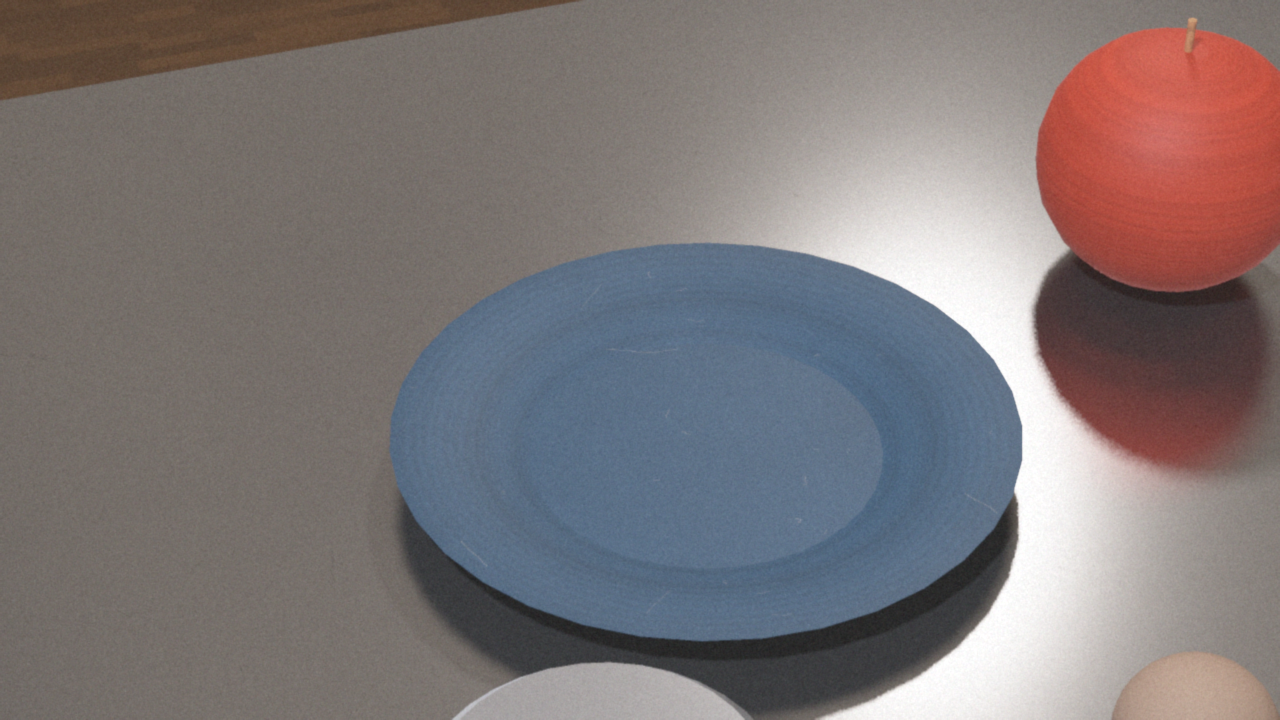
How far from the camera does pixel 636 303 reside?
72.9 cm

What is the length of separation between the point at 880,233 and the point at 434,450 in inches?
7.21

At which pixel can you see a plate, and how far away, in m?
(706, 441), 0.686 m

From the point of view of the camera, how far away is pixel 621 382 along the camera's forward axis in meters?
0.708

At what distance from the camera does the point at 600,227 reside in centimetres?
78.1

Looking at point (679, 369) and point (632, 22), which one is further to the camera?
point (632, 22)

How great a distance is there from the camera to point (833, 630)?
630 mm

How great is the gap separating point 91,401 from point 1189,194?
32.7cm

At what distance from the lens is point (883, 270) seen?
760 mm

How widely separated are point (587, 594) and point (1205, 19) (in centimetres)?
39.0

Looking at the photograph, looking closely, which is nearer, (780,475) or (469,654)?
(469,654)

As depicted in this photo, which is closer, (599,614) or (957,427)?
(599,614)

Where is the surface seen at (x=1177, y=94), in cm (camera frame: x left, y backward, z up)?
(-15.7, -70.3, 7.7)

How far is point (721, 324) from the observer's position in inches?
28.59

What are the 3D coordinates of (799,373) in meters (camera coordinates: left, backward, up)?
(-0.047, -0.711, -0.004)

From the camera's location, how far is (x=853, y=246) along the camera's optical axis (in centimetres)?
77.0

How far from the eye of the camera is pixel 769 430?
69.0cm

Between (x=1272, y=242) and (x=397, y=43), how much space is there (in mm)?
328
